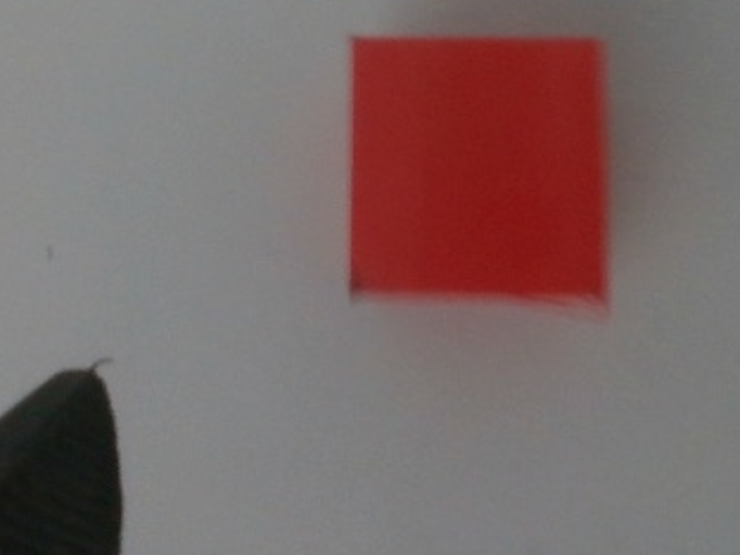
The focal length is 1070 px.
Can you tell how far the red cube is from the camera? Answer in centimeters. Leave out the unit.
21
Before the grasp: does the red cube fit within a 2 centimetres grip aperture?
Nope.
